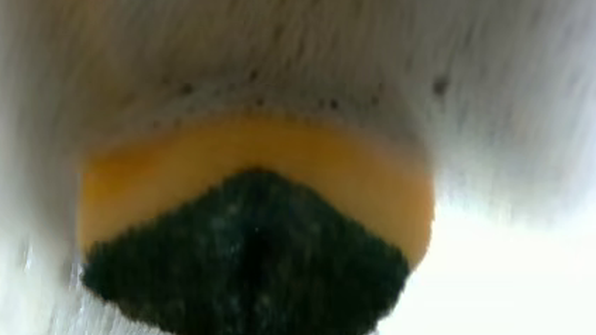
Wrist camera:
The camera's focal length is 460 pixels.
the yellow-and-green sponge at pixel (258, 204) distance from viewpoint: 0.067 metres.
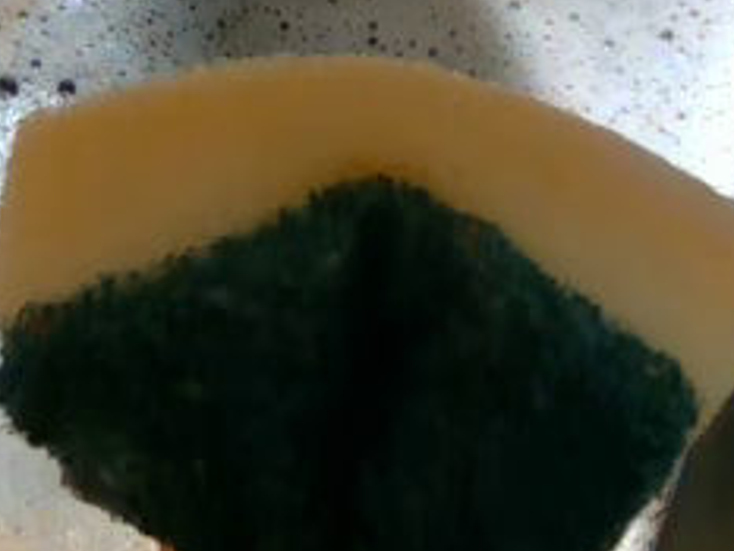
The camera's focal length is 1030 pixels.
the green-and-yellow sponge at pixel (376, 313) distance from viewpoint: 0.069 metres.
